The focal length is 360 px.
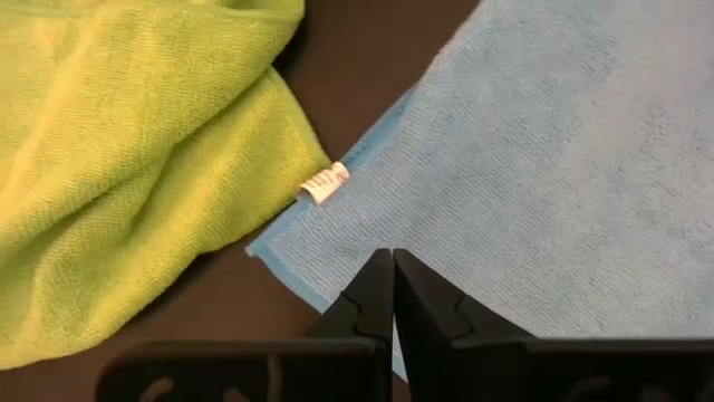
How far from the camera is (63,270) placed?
159 mm

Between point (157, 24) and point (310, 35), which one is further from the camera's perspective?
point (310, 35)

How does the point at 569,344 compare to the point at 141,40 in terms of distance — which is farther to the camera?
the point at 141,40

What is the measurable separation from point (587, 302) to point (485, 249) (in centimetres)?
5.7

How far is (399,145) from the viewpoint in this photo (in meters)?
0.175

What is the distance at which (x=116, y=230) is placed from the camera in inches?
6.48

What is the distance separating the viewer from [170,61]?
0.153 metres

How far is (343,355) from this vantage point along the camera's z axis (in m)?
0.035

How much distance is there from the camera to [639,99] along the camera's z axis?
0.575ft

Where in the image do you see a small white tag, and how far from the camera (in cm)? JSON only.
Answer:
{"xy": [324, 184], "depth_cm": 16.4}

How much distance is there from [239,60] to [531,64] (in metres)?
0.139

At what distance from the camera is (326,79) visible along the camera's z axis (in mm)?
184

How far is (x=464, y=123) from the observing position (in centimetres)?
17.5

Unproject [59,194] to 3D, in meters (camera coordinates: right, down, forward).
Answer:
(-0.126, -0.004, 0.150)

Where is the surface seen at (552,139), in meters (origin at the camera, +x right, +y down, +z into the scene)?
(0.094, -0.032, 0.175)

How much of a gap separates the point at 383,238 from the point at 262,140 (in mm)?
72

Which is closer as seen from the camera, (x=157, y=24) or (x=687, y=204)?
(x=157, y=24)

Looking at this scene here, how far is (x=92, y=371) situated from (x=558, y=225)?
248 mm
